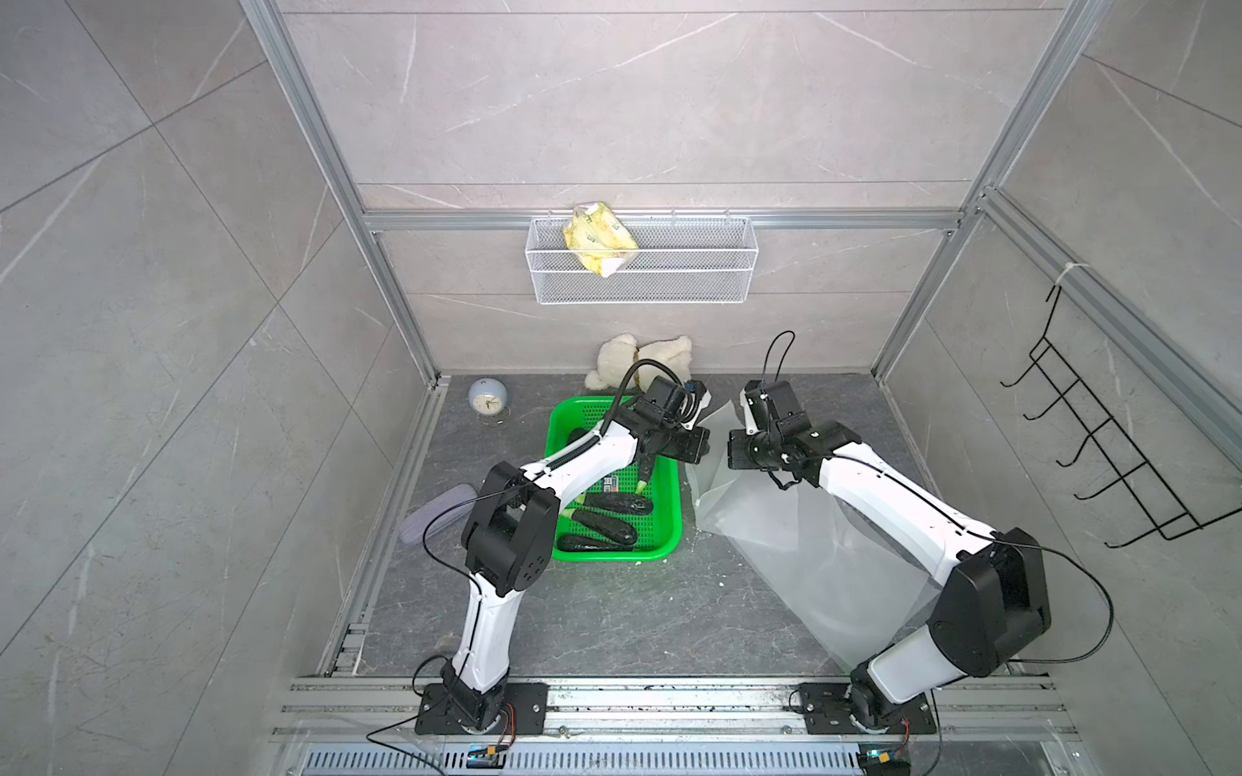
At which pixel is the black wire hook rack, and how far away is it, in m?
(1131, 469), 0.646 m
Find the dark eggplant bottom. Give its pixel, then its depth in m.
(567, 542), 0.896 m
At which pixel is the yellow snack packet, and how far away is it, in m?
(594, 231), 0.880 m
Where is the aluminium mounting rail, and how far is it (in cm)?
(321, 711), 76.3 cm
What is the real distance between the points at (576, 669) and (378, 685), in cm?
33.1
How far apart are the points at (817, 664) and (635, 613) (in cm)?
31.9
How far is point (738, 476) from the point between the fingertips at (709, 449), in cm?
9.8
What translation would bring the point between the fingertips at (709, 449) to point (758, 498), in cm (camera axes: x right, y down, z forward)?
11.0, 10.6, 5.5
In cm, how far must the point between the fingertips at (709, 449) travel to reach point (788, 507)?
21.6
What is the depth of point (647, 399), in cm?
75.1
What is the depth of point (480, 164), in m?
0.871
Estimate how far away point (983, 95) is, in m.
0.787
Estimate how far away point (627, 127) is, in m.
0.824
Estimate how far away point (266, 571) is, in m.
0.730
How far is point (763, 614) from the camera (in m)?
0.849
